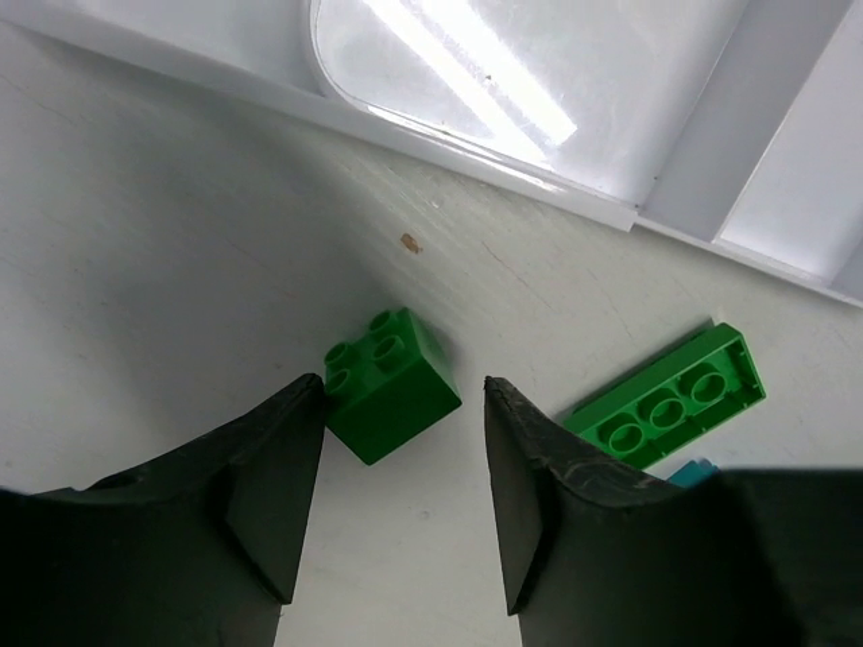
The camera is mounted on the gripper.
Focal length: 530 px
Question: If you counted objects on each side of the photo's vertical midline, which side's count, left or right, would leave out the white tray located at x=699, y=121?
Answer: left

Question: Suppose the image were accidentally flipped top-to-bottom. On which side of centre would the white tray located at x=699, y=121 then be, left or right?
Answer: right

